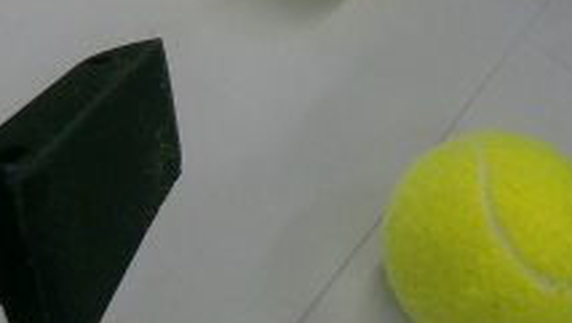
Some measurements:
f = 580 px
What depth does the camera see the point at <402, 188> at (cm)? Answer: 16.7 centimeters
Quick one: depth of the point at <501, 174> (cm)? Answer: 14.8 centimeters
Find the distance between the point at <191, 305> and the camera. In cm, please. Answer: 19.4 centimeters
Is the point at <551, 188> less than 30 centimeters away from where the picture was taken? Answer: Yes
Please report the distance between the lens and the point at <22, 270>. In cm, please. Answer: 7.3 centimeters
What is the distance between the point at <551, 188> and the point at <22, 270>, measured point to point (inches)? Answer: 4.9 inches
